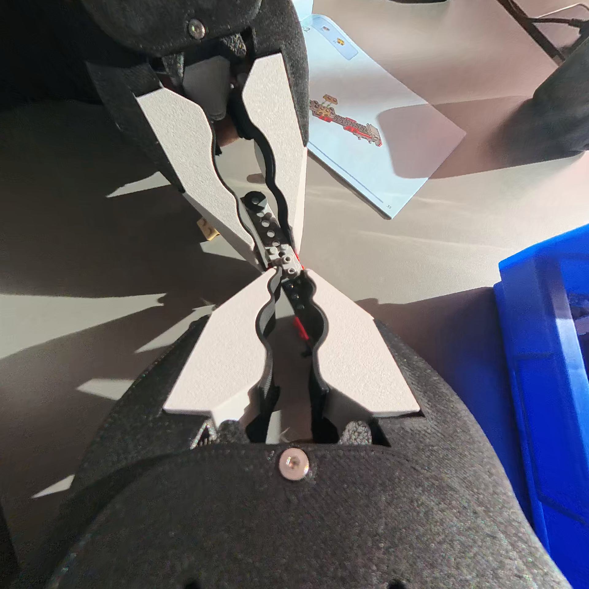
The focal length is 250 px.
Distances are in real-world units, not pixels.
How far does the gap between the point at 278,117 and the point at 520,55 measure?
1.103ft

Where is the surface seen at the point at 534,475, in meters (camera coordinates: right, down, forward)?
(0.136, 0.103, 0.140)

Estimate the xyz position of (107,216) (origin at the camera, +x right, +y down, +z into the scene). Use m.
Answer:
(-0.133, -0.055, 0.176)

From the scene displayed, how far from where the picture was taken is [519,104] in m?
0.25

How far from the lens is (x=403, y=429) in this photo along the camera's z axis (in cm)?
6.1

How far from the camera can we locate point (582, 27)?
0.903ft

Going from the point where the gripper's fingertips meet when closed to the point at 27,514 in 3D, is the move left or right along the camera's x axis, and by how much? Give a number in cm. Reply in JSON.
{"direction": "left", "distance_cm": 14.0}

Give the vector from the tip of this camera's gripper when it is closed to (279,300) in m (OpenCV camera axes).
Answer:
(-0.009, 0.019, 0.022)

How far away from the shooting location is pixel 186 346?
0.269 ft

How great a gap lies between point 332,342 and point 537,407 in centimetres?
14.3

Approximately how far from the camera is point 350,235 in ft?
0.64

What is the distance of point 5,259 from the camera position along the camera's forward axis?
161 millimetres

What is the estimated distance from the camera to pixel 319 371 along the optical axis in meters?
0.07

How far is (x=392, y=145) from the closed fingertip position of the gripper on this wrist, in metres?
0.16

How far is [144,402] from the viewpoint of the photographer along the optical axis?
0.213ft

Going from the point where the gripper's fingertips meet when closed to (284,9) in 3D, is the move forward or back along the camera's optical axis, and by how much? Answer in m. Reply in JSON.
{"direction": "back", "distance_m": 0.042}

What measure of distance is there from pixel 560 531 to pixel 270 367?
181 millimetres

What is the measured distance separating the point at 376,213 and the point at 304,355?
0.13 metres

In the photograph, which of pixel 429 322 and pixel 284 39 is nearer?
pixel 284 39

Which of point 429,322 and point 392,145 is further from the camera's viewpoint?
point 392,145

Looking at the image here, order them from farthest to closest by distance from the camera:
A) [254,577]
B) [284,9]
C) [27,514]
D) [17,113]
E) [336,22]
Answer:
1. [336,22]
2. [17,113]
3. [27,514]
4. [284,9]
5. [254,577]

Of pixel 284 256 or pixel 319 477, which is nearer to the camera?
pixel 319 477

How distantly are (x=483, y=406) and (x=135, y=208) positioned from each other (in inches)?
11.17

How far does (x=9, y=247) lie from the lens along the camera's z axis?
0.537ft

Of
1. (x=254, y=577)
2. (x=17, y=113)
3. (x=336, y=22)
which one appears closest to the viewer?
(x=254, y=577)

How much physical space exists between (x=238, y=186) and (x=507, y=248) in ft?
0.74

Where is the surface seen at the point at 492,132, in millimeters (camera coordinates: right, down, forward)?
(189, -155, 236)
